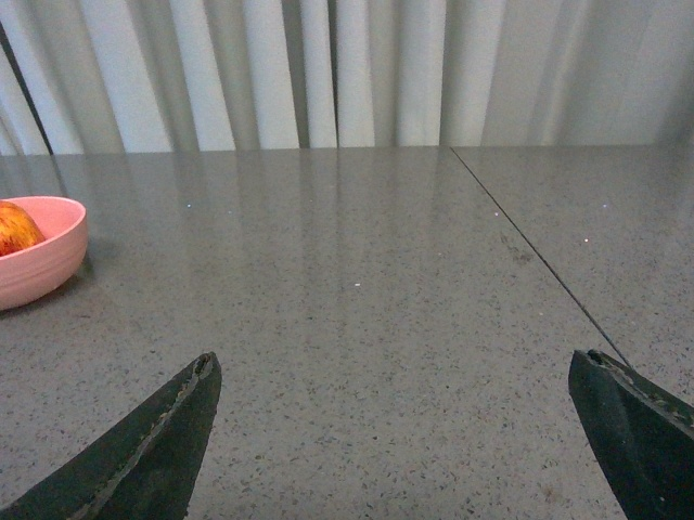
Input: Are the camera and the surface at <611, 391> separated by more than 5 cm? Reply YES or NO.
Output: YES
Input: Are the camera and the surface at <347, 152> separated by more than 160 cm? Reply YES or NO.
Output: NO
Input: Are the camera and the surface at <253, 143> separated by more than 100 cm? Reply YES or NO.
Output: NO
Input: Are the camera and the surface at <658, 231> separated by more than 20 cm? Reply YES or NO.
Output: YES
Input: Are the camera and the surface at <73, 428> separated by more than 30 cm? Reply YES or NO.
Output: NO
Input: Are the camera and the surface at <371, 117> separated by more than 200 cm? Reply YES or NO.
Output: NO
